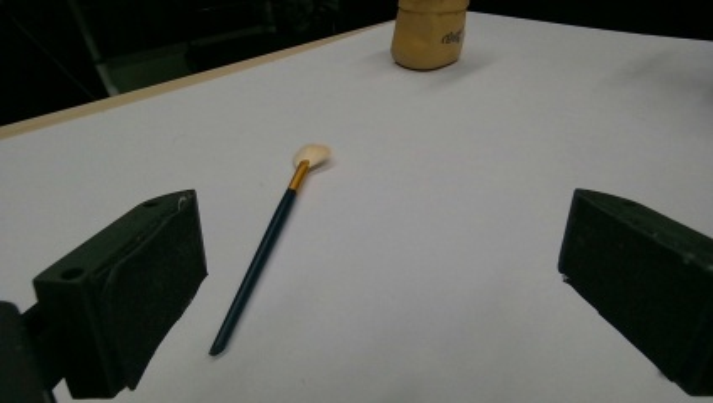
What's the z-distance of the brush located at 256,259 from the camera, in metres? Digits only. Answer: 0.187
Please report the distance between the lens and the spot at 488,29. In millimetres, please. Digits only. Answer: 544
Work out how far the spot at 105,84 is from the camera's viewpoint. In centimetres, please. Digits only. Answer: 138.8
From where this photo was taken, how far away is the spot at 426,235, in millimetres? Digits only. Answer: 203
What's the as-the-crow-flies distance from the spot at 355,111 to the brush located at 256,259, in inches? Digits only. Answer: 7.6
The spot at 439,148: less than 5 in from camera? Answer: Nope.
